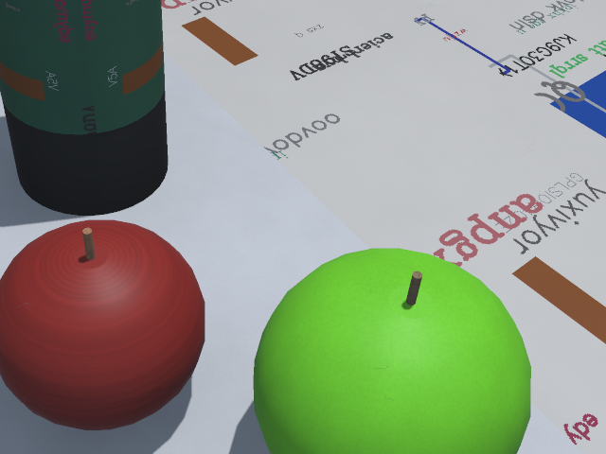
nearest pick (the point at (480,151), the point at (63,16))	the point at (63,16)
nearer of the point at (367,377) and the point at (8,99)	the point at (367,377)
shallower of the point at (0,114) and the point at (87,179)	the point at (87,179)
